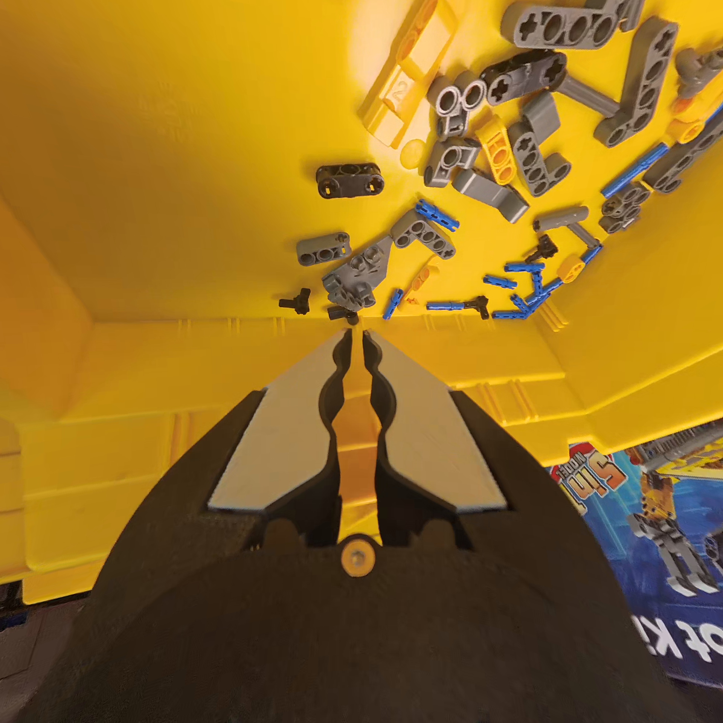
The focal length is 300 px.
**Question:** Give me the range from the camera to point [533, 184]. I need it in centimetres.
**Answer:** Approximately 11.9 cm.

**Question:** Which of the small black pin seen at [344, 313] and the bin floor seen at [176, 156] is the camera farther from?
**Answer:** The small black pin.

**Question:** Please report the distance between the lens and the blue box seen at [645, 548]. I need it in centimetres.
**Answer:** Approximately 19.1 cm.

